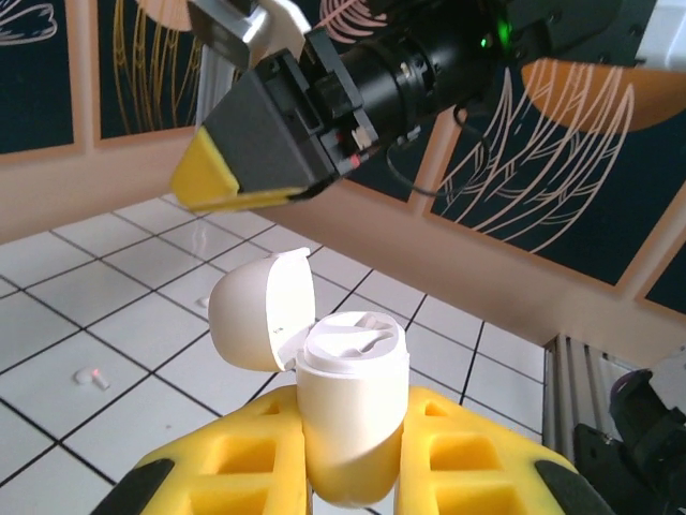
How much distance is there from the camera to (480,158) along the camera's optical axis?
0.666 m

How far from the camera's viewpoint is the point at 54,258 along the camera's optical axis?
1.798ft

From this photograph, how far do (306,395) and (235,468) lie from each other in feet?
0.056

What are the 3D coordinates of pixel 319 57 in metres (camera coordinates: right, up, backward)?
(-0.010, 0.095, -0.198)

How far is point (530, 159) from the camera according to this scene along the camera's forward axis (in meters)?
0.637

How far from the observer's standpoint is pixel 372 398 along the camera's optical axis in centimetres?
7.1

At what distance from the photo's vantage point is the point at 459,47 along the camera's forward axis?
0.789 ft

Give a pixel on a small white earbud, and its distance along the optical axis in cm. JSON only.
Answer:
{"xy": [85, 376], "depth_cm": 41.1}

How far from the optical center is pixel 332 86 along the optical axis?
0.199 metres

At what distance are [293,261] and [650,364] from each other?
78.1 centimetres

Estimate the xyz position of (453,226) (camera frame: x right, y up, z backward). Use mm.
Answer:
(192, 56, -721)

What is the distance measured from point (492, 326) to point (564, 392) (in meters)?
0.140

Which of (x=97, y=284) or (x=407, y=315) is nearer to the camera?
(x=97, y=284)

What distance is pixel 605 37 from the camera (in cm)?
21.6

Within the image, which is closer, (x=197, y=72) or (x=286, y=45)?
(x=286, y=45)

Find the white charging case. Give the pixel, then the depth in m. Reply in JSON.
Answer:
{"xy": [348, 398], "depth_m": 0.070}

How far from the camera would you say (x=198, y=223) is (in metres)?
0.721

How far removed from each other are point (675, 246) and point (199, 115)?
813 millimetres

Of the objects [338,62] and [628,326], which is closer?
[338,62]
